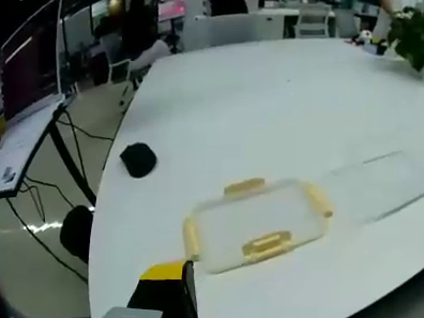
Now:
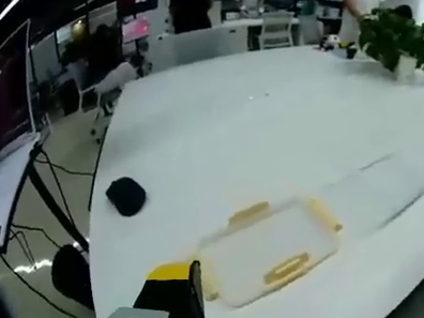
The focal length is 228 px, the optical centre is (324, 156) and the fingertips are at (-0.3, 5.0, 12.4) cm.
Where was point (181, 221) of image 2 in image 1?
[183, 186]
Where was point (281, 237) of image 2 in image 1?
[270, 214]
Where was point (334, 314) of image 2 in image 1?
[306, 297]
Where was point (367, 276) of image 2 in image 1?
[348, 267]
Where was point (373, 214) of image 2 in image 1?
[369, 206]
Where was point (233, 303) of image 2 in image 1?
[212, 269]
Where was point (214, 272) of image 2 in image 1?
[199, 236]
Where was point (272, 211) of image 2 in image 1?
[268, 189]
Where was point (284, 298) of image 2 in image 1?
[262, 272]
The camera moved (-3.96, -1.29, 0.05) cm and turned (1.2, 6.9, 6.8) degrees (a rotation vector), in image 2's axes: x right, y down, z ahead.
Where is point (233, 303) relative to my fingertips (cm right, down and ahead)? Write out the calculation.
Match in image 1: (212, 269)
Lens distortion: large, but it has little effect on this depth
Corrected for the turn = (212, 269) rotated by (-1.2, -6.9, -6.8) degrees = (190, 298)
Shift in x = 190 - 233 = -43 px
Pixels from centre = 190 - 324 = -134 px
Depth = (focal length * move right - pixels from centre * move ahead) / shift = (228 * (-3.96) - (-134) * 0.05) / (-43) = (-902.88 - (-6.7)) / (-43) = -896.18 / (-43) = 20.8 cm
Right of the camera: about -10.5 cm
Down from the camera: about 17.1 cm
Offset = (right, down, depth) - fingertips = (-10.5, 17.1, 20.8) - (-0.3, 5.0, 12.4) = (-10.2, 12.1, 8.4) cm
Between the fingers? no
